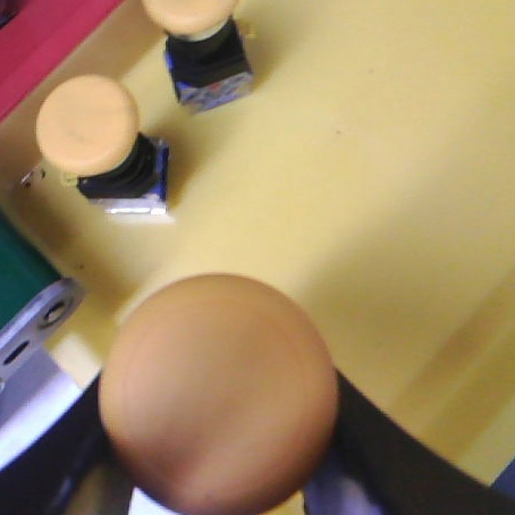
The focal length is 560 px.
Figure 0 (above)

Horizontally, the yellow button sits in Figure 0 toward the left.
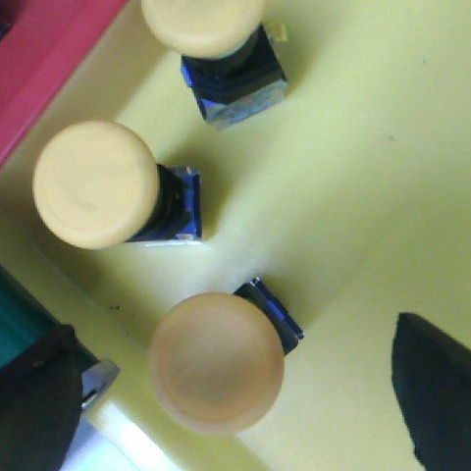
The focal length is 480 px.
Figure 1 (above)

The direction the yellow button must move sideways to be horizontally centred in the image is right.
